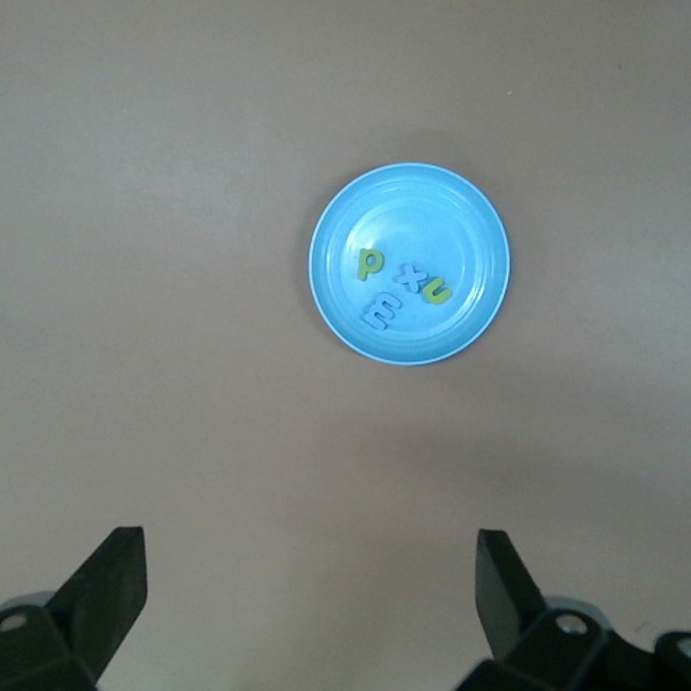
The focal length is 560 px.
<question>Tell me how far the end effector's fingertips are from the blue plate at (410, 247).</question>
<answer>The fingertips are 449 mm from the blue plate at (410, 247).</answer>
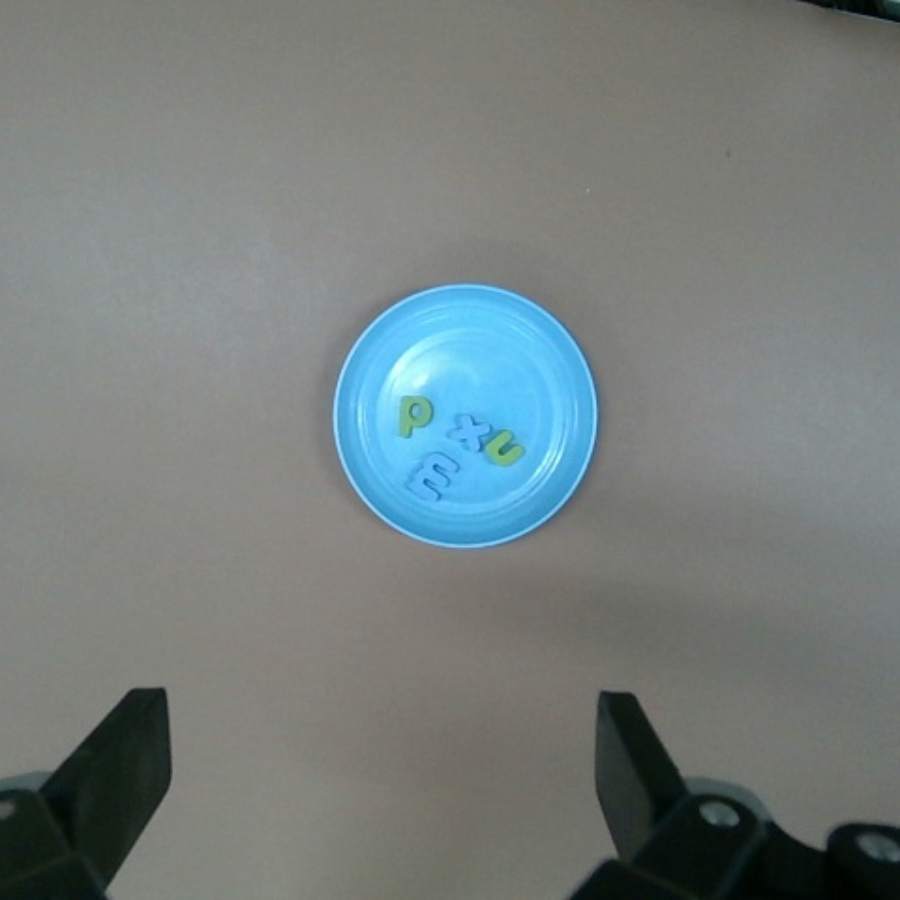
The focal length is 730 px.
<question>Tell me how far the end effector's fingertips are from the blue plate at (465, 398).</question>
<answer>The fingertips are 418 mm from the blue plate at (465, 398).</answer>
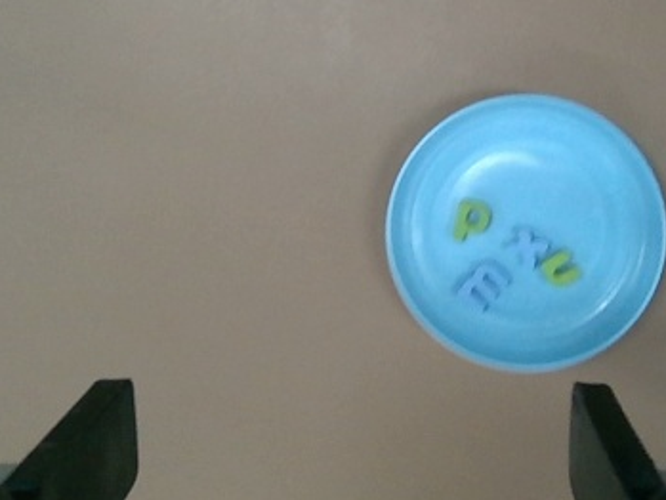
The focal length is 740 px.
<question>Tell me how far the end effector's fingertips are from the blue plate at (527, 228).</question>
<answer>The fingertips are 397 mm from the blue plate at (527, 228).</answer>
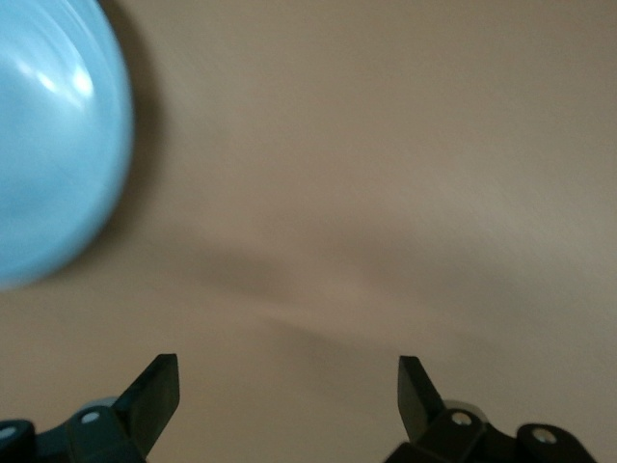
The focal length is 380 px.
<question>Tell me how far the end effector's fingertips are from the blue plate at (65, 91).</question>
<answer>The fingertips are 194 mm from the blue plate at (65, 91).</answer>
